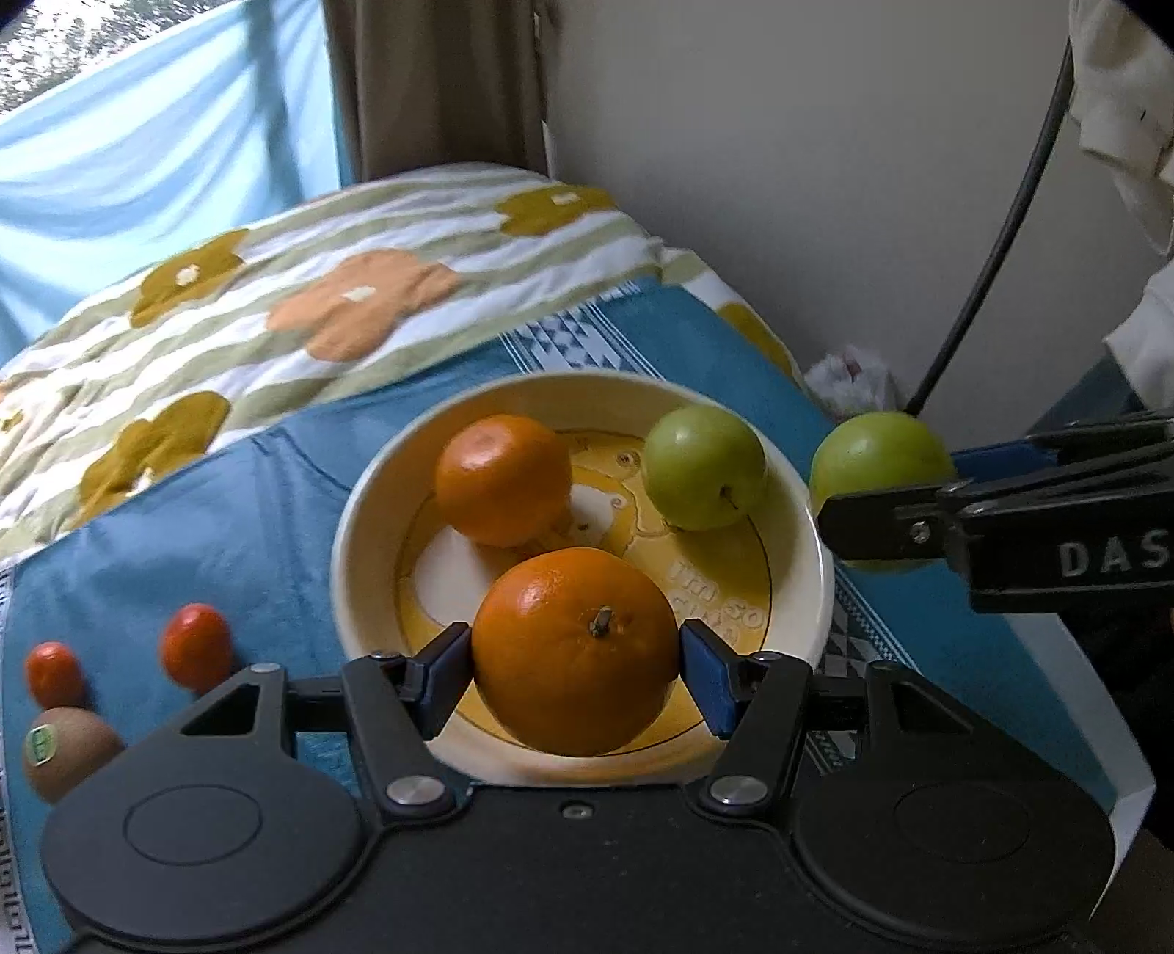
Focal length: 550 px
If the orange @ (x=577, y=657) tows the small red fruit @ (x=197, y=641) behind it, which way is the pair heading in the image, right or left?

Right

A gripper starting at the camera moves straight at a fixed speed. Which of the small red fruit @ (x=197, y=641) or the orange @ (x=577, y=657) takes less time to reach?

The orange

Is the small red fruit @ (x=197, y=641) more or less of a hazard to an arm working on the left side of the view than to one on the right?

More

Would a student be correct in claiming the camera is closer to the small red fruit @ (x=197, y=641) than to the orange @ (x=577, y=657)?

No

